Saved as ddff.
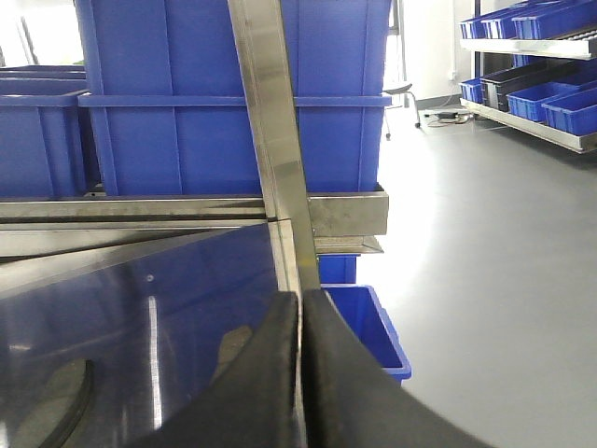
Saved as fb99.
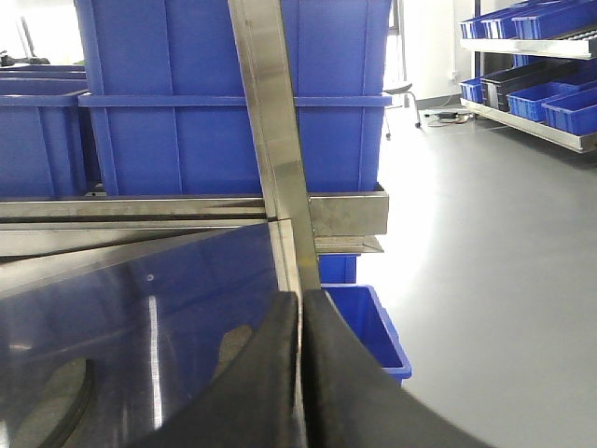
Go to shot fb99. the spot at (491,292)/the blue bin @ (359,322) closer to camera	the blue bin @ (359,322)
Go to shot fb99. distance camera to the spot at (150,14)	655 mm
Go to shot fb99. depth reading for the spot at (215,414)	67 mm
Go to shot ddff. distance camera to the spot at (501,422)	1432 mm
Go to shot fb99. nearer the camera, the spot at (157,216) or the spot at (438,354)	the spot at (157,216)
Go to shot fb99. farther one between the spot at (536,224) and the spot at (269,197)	the spot at (536,224)
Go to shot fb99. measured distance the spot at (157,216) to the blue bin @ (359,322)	907 mm
